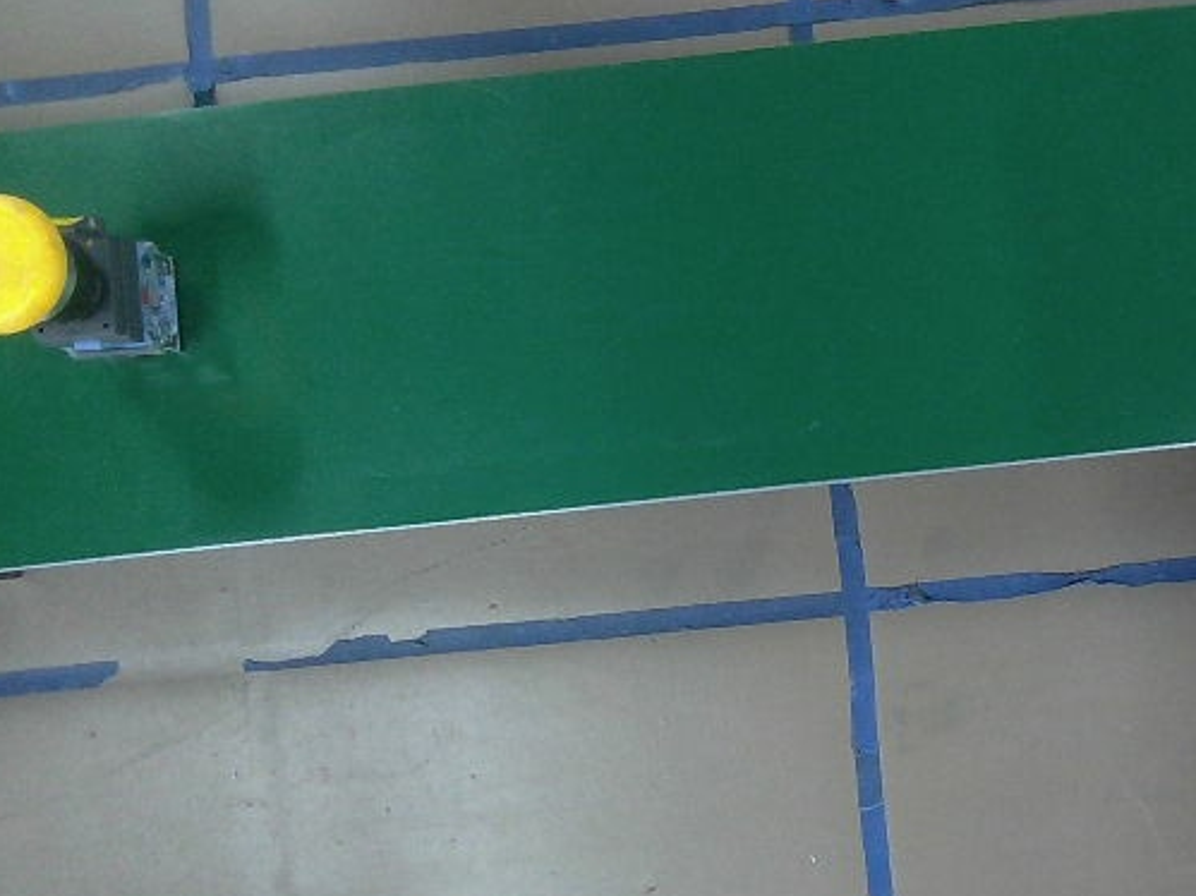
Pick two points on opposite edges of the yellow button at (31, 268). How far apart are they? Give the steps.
True span ~ 3.4 cm
Edge pixels: (31, 204), (31, 329)
Apparent span = 329 - 204 = 125 px
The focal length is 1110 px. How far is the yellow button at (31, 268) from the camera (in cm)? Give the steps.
Distance from the camera = focal length * true span / apparent span = 1110 * 3.4 / 125 = 30.2 cm
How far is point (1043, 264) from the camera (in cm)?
38.0
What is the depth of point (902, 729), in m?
0.46
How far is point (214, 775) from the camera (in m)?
0.46
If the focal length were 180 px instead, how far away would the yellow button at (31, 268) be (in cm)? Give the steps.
Distance from the camera = focal length * true span / apparent span = 180 * 3.4 / 125 = 4.9 cm
